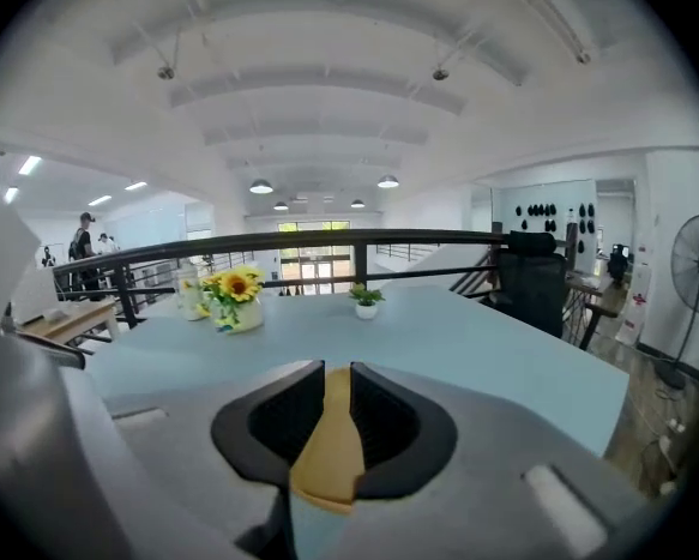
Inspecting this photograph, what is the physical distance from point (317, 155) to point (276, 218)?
279.1 centimetres

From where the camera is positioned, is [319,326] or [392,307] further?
[392,307]

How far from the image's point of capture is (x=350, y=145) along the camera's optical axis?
4.030 m

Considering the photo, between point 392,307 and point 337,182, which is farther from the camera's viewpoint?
point 337,182

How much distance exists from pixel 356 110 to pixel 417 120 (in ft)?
4.567

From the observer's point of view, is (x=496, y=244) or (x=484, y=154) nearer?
(x=496, y=244)

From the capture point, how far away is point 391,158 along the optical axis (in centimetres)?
455.8

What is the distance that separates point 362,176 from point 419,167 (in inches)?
73.01

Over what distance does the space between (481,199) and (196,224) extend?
7922 mm

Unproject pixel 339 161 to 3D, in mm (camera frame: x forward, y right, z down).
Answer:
(4630, -237, -3398)

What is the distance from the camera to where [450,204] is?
3913 mm

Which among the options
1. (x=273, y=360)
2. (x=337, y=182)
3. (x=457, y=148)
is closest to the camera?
(x=273, y=360)

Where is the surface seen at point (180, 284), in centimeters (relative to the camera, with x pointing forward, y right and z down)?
(42.7, -51.6, 1.8)

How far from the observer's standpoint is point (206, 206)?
4.036 m

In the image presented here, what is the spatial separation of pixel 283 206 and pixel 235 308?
6.329 meters

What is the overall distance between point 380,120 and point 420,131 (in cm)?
103.1

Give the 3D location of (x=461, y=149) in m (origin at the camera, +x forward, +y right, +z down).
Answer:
(3.008, 2.382, -2.707)

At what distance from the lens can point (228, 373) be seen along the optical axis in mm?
280

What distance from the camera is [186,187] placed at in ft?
9.758

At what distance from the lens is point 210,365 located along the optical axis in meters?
0.293

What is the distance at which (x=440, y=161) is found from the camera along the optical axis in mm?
3617

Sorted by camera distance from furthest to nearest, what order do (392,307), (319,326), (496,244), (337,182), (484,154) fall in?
(337,182) > (484,154) > (496,244) > (392,307) > (319,326)

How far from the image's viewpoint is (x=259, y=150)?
369.6 cm
